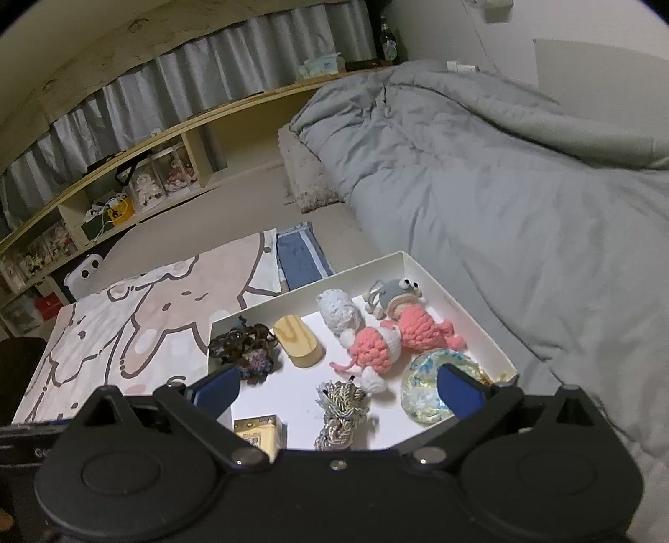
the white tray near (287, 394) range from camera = 36.8 cm
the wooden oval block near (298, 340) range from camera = 40.6 cm
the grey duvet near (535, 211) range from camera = 30.7 cm
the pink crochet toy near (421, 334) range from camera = 34.7 cm
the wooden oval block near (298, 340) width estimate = 4.2 cm
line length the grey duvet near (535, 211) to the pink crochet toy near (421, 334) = 20.1 cm
